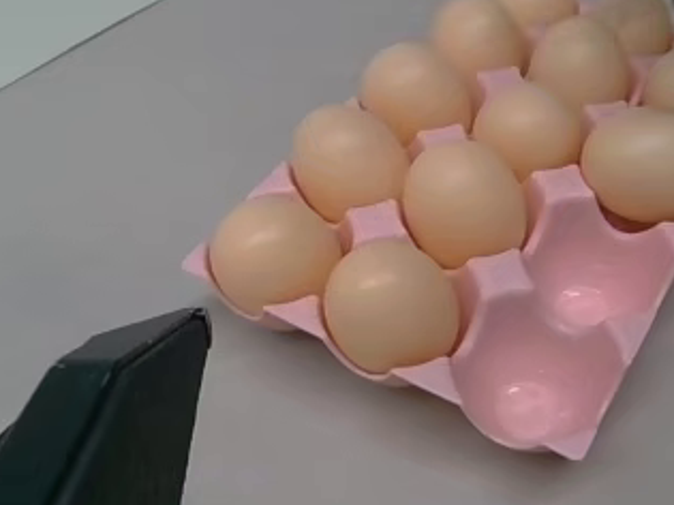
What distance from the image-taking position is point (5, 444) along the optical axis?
70 mm

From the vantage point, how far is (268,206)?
25.8cm

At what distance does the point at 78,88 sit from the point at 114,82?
0.016 meters

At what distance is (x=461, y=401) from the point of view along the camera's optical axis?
0.216 metres

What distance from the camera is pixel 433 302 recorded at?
0.758 ft

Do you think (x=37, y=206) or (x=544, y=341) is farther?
(x=37, y=206)

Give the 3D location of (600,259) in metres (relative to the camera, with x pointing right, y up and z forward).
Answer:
(0.086, -0.003, 0.270)

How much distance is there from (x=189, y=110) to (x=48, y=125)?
5.7 centimetres

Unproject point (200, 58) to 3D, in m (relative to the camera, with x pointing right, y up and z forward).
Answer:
(-0.061, 0.087, 0.391)

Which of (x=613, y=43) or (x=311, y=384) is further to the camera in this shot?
(x=613, y=43)

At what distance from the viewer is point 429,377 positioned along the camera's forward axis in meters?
0.220

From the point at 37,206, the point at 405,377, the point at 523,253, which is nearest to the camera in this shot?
the point at 405,377

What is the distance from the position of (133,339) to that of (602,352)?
0.174 metres

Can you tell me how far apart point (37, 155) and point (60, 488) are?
301 millimetres

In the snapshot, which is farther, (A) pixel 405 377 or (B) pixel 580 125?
(B) pixel 580 125

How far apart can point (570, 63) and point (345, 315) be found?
142mm

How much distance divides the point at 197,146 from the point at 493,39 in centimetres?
12.4

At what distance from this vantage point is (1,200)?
326 millimetres

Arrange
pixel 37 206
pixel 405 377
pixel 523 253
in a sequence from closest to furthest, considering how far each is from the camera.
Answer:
pixel 405 377 < pixel 523 253 < pixel 37 206

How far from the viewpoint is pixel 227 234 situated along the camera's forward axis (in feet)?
0.817

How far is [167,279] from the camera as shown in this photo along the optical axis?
0.293 meters

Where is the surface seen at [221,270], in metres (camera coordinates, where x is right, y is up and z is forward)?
(-0.033, -0.006, 0.248)

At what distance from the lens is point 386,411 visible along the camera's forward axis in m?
0.250
